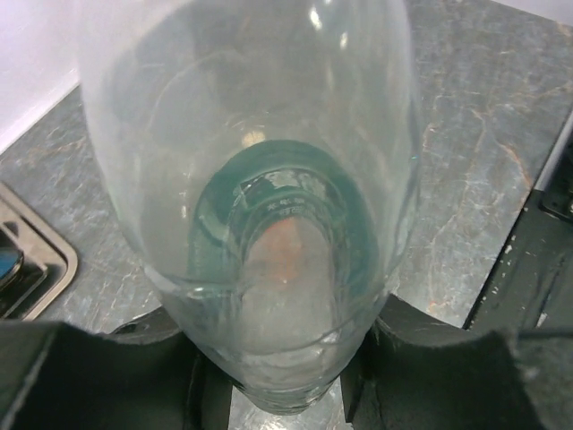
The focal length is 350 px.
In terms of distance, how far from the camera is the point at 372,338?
0.077 metres

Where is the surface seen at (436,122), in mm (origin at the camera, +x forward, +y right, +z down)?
(514, 213, -138)

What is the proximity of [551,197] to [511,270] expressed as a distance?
0.385ft

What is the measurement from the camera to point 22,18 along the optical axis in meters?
0.519

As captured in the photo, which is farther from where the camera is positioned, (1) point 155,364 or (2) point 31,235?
(2) point 31,235

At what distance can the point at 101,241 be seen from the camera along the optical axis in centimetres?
48.0

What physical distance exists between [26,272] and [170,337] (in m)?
0.520

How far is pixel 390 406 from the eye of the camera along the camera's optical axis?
0.224 feet

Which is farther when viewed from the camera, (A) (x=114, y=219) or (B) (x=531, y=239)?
(A) (x=114, y=219)

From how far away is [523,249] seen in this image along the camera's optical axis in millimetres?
428

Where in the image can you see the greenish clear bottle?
(269, 179)

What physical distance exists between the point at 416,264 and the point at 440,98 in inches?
10.54

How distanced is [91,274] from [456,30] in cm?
68.0

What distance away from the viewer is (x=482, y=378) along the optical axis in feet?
0.129

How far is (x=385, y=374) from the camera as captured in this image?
0.067m

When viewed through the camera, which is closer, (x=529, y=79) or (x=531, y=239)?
(x=531, y=239)

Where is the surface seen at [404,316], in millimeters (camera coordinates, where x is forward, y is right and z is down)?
(84, 27, 24)

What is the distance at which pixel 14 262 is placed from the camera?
0.439m
